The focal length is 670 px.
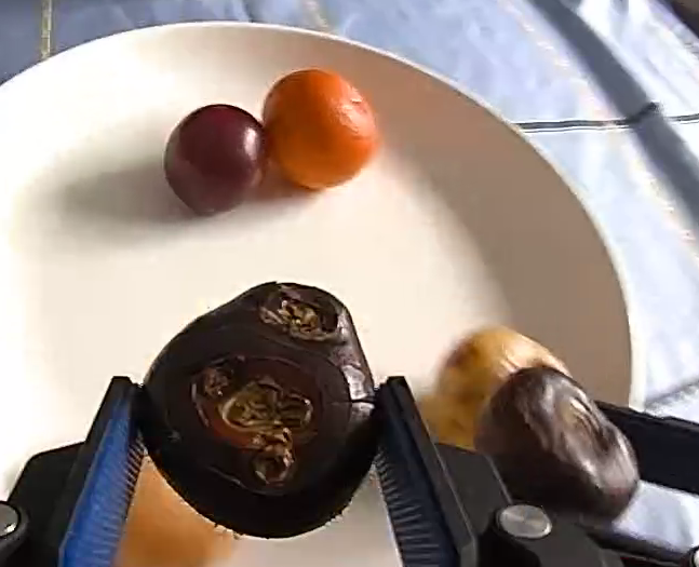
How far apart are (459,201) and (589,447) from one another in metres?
0.164

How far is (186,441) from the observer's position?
105 millimetres

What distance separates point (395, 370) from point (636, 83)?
0.942 feet

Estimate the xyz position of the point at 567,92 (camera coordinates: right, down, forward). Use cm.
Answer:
(13.8, -11.5, 38.5)

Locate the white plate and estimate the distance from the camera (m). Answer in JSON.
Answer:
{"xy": [8, 278], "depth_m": 0.202}

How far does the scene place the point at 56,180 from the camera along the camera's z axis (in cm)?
23.0

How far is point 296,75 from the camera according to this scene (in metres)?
0.244

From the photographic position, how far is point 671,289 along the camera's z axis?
0.987ft

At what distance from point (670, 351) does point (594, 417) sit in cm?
16.2

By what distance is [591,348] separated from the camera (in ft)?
0.751

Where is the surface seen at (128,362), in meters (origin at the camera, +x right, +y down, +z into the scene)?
(-0.070, 0.026, 0.203)

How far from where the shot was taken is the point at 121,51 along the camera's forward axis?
254mm

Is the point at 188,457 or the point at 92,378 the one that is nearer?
the point at 188,457

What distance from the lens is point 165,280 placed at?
0.227m

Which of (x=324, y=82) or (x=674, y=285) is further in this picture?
(x=674, y=285)

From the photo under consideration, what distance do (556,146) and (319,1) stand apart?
167mm

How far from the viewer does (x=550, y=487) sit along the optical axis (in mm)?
131

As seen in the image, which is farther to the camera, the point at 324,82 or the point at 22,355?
the point at 324,82
